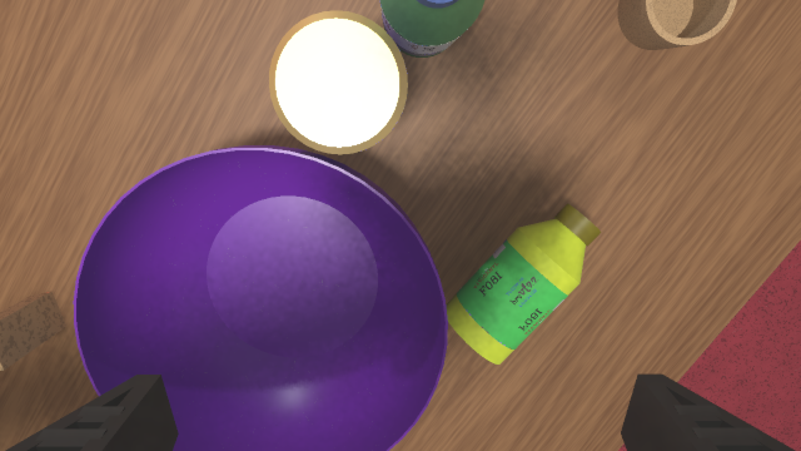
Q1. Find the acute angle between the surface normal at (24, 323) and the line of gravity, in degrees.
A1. 90°

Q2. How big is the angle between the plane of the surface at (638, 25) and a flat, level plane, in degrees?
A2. 89°

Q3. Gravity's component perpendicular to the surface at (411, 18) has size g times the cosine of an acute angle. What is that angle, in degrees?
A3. 63°

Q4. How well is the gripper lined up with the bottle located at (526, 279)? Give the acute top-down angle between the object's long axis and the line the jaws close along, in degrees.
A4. 49°

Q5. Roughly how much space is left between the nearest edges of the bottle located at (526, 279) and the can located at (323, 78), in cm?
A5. 11 cm

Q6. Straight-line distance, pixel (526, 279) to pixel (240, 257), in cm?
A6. 21 cm

